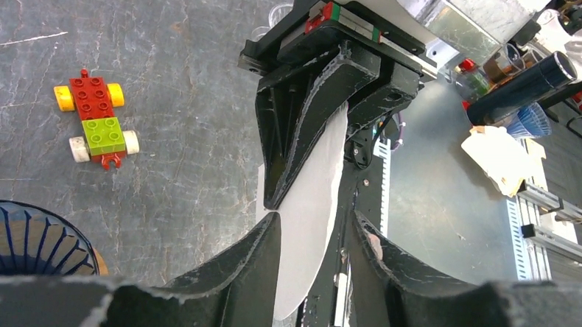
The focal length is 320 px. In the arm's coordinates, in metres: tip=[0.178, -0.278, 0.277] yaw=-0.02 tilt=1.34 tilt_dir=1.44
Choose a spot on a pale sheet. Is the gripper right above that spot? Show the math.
Pale sheet: pixel (306, 210)
Spot straight below the gripper: (213, 282)
Gap right in the picture ≈ 0.009 m
Gap up in the picture ≈ 0.013 m
Picture right, in the arm's axes = (cos(yaw), sin(yaw)) = (cos(-0.02), sin(-0.02)) = (1.000, -0.020)
Picture up, in the arm's axes = (-sin(yaw), cos(yaw)) = (0.020, 1.000)
Move = gap right · picture right + gap up · picture up = 0.009 · (1.000, -0.020) + 0.013 · (0.020, 1.000) = (0.009, 0.013) m
Goal = tip + move = (0.178, -0.278) + (0.009, 0.013) = (0.187, -0.265) m
Distance to move = √(0.009² + 0.013²) = 0.016 m
Lined up (within 0.02 m)? 0.016 < 0.02, so yes
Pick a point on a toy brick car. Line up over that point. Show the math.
Toy brick car: pixel (90, 97)
Spot straight below the gripper: (213, 282)
Gap right in the picture ≈ -0.164 m
Gap up in the picture ≈ 0.183 m
Picture right, in the arm's axes = (cos(yaw), sin(yaw)) = (cos(-0.02), sin(-0.02)) = (1.000, -0.020)
Picture up, in the arm's axes = (-sin(yaw), cos(yaw)) = (0.020, 1.000)
Move = gap right · picture right + gap up · picture up = -0.164 · (1.000, -0.020) + 0.183 · (0.020, 1.000) = (-0.160, 0.186) m
Goal = tip + move = (0.178, -0.278) + (-0.160, 0.186) = (0.018, -0.092) m
Distance to move = √((-0.160)² + 0.186²) = 0.245 m
Lined up to begin with (within 0.02 m)? 0.245 ≥ 0.02, so no
